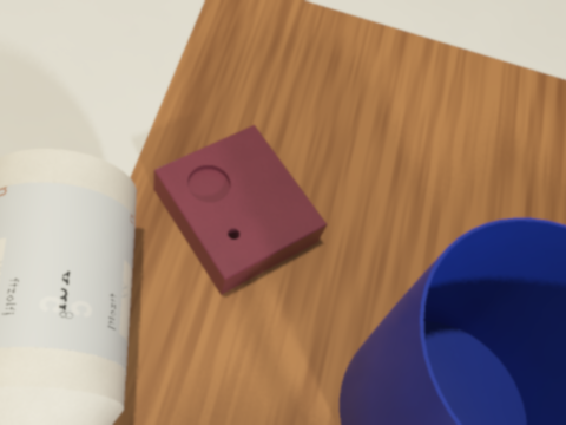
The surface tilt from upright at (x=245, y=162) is 90 deg.
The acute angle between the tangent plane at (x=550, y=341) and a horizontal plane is 89 deg.
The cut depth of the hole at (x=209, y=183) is 0.004 m.
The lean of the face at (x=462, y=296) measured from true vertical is 2 deg.
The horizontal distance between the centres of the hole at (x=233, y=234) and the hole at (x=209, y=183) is 0.028 m.
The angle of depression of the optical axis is 60 deg.
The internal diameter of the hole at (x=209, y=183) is 0.020 m.
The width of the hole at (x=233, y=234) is 0.006 m.
